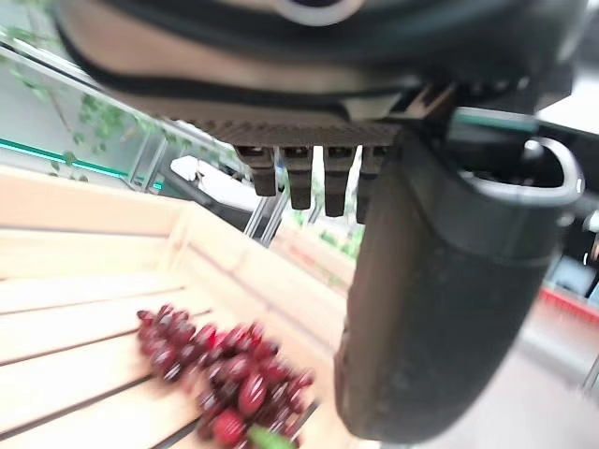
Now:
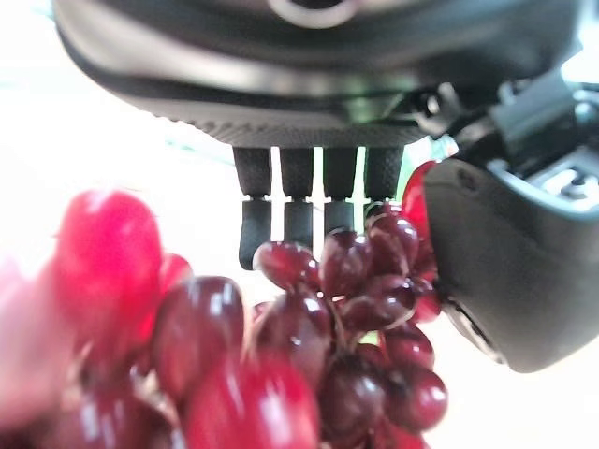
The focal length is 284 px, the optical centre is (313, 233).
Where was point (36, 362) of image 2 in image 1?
out of view
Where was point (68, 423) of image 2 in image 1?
out of view
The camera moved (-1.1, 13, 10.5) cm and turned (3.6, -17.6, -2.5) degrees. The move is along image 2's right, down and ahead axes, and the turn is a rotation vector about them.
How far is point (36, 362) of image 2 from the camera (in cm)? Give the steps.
Match in image 1: out of view, so can't triangulate
Depth by eye ≈ 5.2 cm
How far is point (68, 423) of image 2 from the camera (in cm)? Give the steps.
Match in image 1: out of view, so can't triangulate
Depth by eye ≈ 5.3 cm
